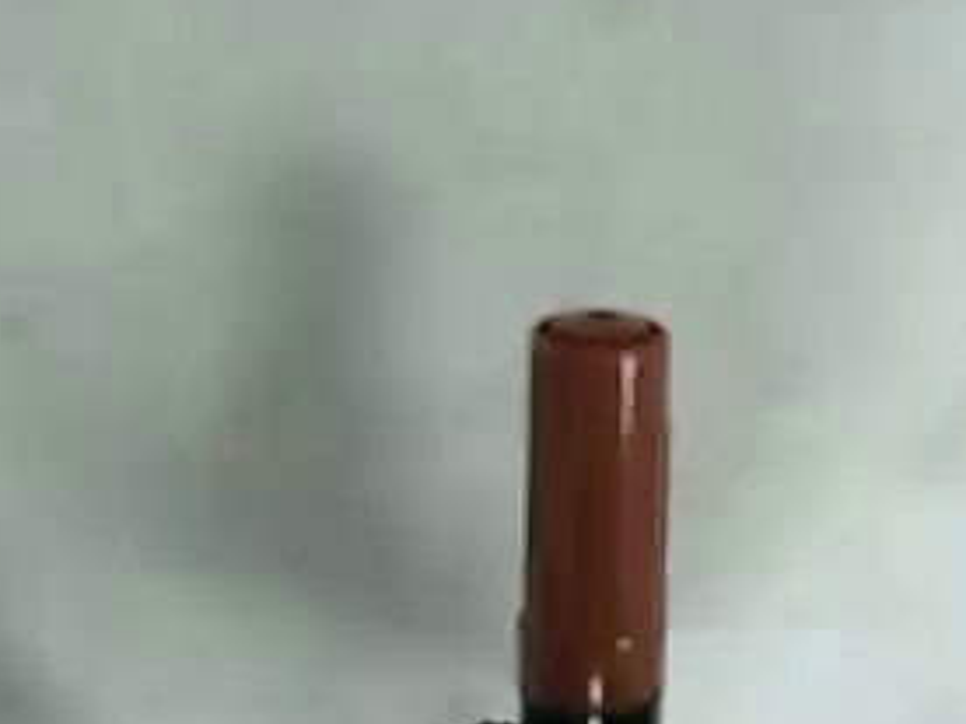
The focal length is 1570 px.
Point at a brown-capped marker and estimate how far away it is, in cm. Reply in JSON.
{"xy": [593, 491], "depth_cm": 11.6}
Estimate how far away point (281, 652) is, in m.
0.134
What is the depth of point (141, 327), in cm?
12.3
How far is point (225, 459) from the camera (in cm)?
12.7
